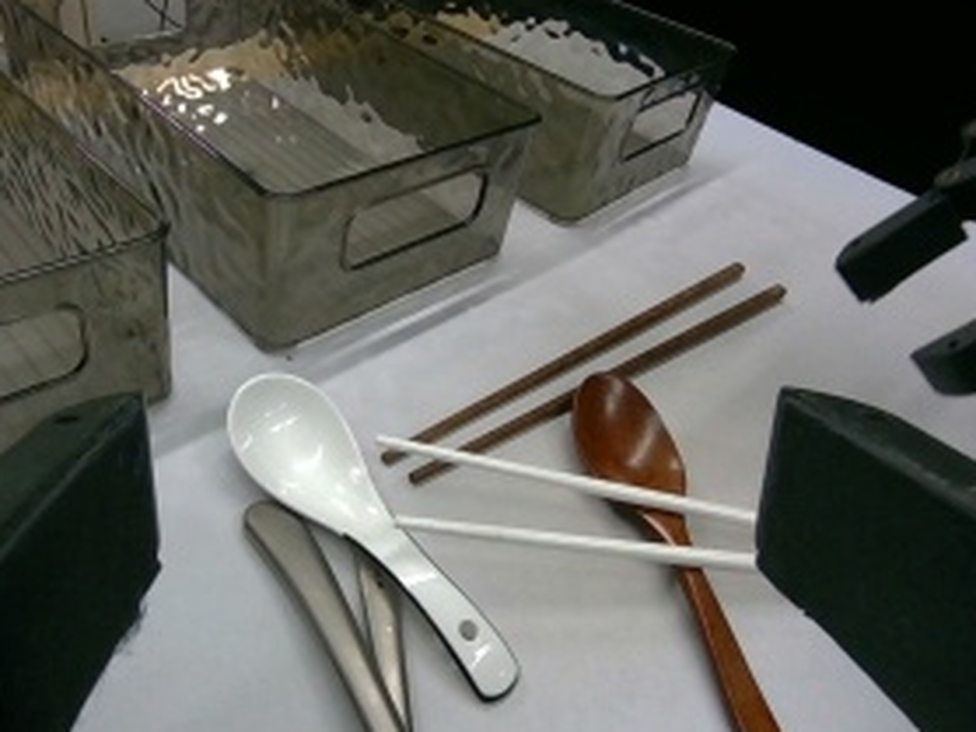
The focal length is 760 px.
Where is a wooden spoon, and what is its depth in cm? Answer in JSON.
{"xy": [624, 439], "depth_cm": 28.9}
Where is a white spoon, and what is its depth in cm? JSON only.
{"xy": [292, 439], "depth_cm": 27.3}
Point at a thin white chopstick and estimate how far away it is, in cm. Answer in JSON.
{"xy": [690, 558], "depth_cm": 25.6}
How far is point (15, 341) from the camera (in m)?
0.30
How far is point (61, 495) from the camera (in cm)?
7.3
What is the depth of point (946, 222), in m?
0.27
